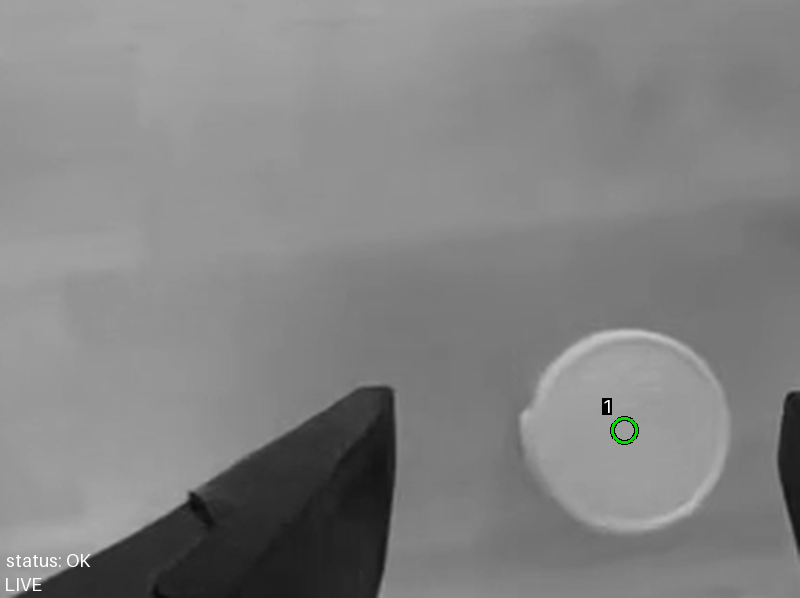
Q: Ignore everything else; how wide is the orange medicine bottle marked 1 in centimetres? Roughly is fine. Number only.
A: 3
